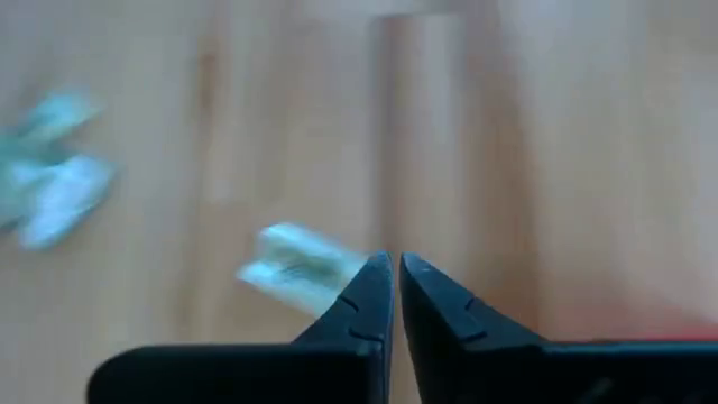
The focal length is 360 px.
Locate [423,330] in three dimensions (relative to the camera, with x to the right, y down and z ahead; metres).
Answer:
(0.013, 0.027, 0.078)

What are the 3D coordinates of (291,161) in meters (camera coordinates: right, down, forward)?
(-0.039, -0.023, 0.198)

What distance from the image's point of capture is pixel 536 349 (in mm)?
38

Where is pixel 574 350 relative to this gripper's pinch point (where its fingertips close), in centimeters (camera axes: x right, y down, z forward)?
(1.0, -0.4, -7.4)

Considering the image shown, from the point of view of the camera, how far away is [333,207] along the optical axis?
193 millimetres

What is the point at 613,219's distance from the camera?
191 millimetres

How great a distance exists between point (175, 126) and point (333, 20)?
0.11m

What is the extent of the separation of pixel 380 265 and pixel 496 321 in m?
0.04

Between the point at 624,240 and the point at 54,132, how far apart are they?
0.31 meters

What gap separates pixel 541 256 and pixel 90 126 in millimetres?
255

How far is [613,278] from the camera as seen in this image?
0.607ft

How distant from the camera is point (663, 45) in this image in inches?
8.29

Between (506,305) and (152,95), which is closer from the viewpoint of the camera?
(506,305)

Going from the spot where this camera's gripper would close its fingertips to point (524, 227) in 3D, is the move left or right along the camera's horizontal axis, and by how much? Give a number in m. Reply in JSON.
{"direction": "right", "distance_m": 0.074}

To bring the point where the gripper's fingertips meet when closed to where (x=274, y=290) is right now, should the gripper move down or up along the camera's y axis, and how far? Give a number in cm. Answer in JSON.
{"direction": "down", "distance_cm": 2.5}

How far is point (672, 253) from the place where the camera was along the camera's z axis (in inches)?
7.37

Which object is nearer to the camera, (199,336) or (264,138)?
(199,336)

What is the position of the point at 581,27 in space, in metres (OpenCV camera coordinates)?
(0.130, -0.104, 0.213)

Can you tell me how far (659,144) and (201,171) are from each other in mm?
252

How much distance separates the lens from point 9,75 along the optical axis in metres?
0.21

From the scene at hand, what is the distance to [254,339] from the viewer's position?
0.590ft

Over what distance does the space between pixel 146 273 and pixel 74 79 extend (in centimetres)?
12.2

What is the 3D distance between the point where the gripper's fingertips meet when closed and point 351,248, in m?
0.08

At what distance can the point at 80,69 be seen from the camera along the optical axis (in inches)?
8.22
